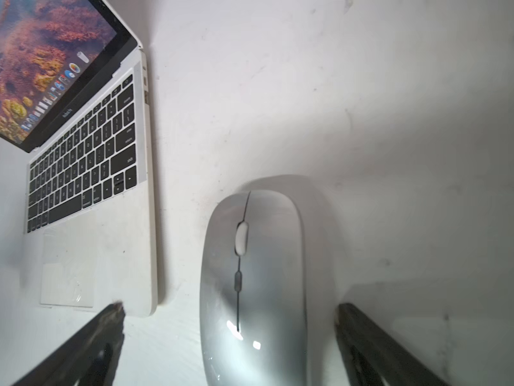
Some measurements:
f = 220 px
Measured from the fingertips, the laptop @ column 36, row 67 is 300 millimeters away.
